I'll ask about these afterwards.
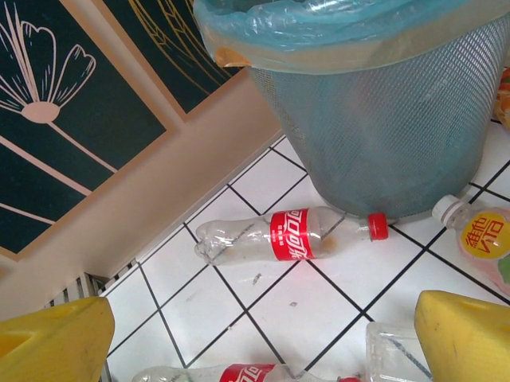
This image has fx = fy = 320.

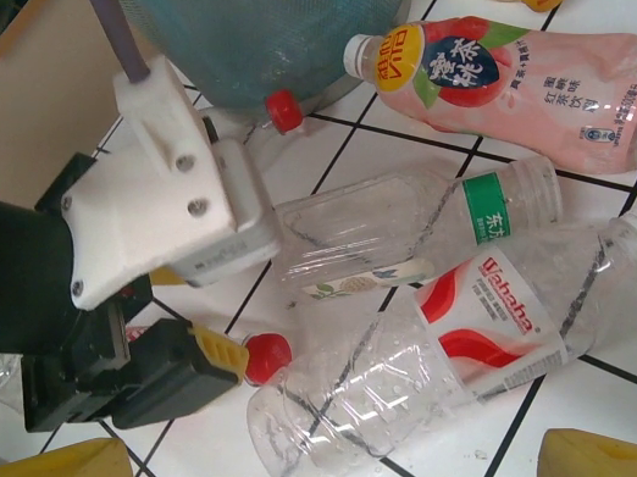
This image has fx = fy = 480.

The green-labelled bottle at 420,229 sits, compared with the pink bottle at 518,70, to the left in the photo.
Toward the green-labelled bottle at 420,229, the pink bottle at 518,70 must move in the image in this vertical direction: down.
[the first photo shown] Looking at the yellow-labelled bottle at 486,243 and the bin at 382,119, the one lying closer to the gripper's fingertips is the bin.
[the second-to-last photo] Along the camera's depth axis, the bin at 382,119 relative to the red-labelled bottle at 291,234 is closer.
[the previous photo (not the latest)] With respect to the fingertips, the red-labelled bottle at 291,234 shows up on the right side of the frame.
